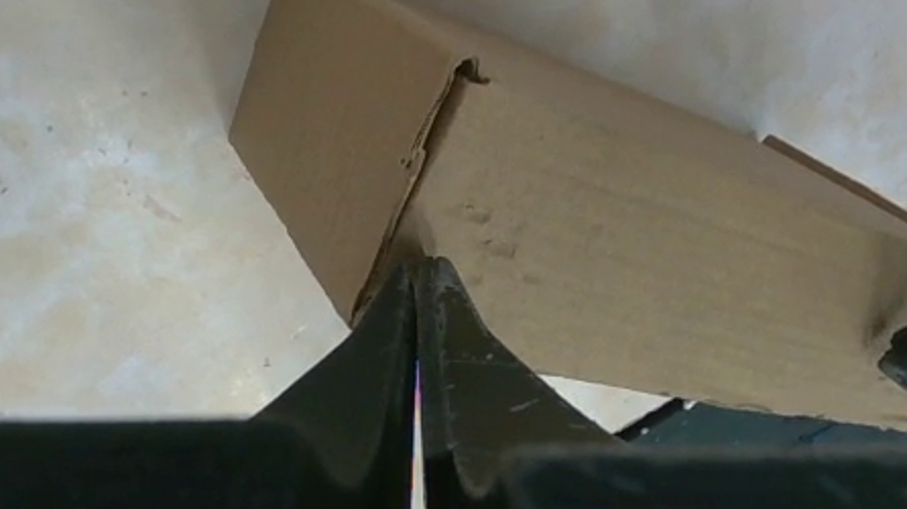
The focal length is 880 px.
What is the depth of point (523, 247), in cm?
15.6
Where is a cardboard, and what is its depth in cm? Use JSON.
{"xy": [684, 265], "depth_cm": 17.5}
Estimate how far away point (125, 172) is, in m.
0.217
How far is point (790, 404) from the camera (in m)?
0.207
